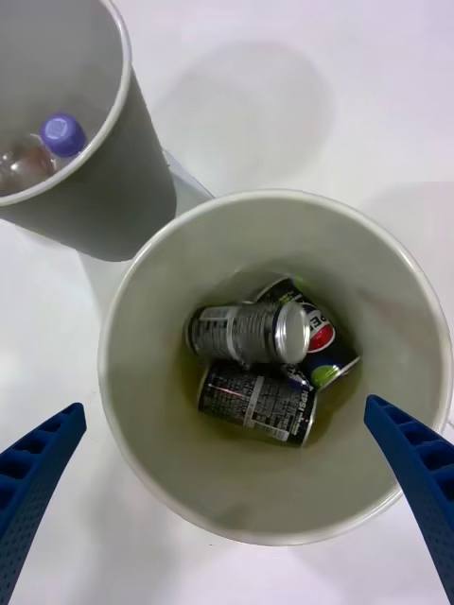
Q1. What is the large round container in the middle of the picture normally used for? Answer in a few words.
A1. Holding trash or recycling

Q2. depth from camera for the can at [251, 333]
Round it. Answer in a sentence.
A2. The can at [251, 333] lies at roughly 30 cm from the camera.

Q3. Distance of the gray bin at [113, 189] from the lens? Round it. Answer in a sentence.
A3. Judging by eye, the gray bin at [113, 189] is 31 cm from the camera.

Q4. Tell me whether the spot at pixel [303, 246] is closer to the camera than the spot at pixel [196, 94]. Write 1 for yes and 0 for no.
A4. 1

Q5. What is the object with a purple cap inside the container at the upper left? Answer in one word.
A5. Bottle

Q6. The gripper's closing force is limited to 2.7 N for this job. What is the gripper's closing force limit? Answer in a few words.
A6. 2.7 N

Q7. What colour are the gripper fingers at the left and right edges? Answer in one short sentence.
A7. The gripper fingers are dark blue.

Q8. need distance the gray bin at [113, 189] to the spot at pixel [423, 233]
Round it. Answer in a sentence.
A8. The spot at pixel [423, 233] lies at a distance from the gray bin at [113, 189] of about 35 cm.

